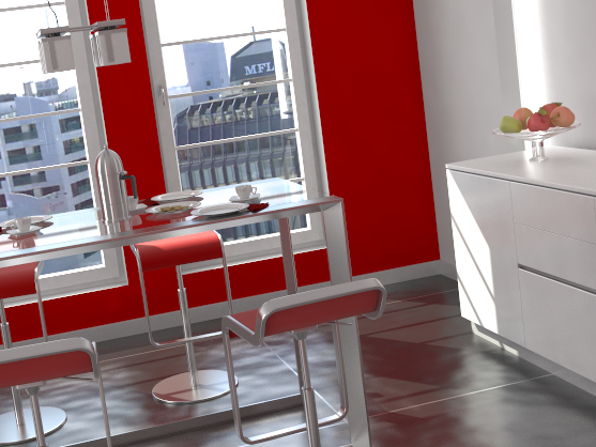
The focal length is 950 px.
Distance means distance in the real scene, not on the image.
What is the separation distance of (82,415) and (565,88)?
2868mm

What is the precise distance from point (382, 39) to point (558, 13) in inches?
50.6

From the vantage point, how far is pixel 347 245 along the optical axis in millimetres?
3425

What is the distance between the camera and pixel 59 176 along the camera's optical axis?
546cm

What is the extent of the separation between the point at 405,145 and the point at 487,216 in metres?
1.60

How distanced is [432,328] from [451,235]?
1028mm

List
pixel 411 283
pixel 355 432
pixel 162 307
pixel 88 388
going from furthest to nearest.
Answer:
1. pixel 411 283
2. pixel 162 307
3. pixel 88 388
4. pixel 355 432

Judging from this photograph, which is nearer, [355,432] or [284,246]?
[355,432]

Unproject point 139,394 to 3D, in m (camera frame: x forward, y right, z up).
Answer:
(4.59, -0.77, -0.82)

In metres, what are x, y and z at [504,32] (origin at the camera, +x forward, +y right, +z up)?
(5.02, 1.08, 1.01)

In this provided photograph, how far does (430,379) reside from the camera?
4.36 metres

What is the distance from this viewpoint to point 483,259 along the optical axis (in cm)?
457

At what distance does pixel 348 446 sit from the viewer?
3.63 meters

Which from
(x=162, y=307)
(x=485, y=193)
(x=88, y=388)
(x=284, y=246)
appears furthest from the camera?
(x=162, y=307)

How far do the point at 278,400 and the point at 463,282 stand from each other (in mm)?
1202

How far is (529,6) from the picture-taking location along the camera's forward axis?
16.5ft

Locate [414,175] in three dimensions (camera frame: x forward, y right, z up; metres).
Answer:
(6.02, 0.73, 0.30)

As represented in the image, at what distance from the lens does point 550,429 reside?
12.2 feet

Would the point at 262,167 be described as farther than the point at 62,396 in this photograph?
Yes

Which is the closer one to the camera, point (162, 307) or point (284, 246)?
point (284, 246)

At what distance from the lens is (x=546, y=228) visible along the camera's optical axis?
399cm

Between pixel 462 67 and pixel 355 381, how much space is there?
2.48 m

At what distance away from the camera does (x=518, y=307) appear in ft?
14.2
